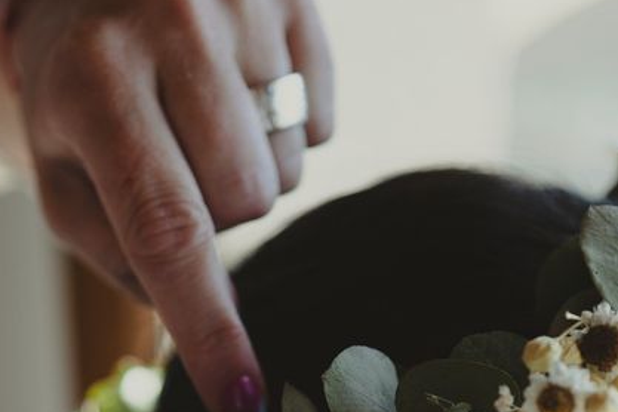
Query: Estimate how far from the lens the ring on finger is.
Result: 352 mm
